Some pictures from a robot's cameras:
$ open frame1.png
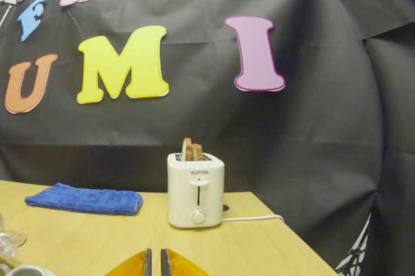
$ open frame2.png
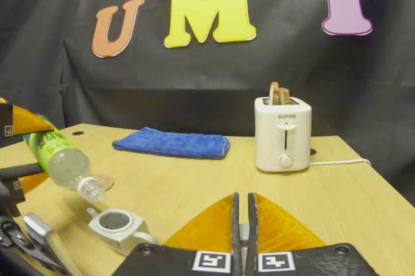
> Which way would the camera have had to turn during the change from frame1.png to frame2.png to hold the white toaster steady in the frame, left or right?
Right
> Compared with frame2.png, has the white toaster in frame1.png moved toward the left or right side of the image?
Left
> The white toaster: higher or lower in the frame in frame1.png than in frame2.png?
Lower
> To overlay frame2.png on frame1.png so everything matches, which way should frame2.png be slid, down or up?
Down
